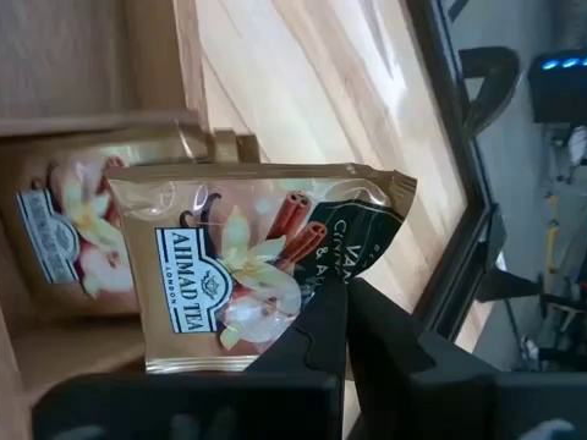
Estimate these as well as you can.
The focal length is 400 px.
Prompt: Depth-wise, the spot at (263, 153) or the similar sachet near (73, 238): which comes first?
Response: The similar sachet near (73, 238).

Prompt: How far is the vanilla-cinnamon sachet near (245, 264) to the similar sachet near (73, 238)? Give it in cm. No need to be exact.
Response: About 6 cm.

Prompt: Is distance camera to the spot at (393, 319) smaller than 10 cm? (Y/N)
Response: Y.

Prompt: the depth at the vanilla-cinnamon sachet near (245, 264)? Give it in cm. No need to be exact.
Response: About 11 cm.

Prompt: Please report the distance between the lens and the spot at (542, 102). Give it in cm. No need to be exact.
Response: About 292 cm.

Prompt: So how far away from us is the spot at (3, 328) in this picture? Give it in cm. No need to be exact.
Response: About 11 cm.

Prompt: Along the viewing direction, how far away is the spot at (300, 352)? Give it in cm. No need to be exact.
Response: About 6 cm.

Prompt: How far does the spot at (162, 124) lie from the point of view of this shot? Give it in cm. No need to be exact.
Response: About 13 cm.

